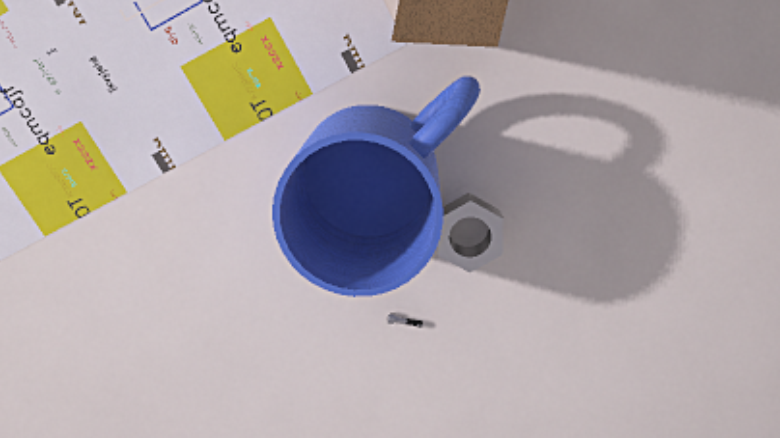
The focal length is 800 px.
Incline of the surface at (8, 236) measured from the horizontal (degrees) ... 0
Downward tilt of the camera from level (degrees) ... 74
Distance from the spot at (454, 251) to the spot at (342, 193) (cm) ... 6.3
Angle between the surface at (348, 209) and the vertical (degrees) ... 90
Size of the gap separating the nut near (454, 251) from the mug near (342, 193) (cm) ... 0.5
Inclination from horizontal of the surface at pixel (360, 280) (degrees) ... 89
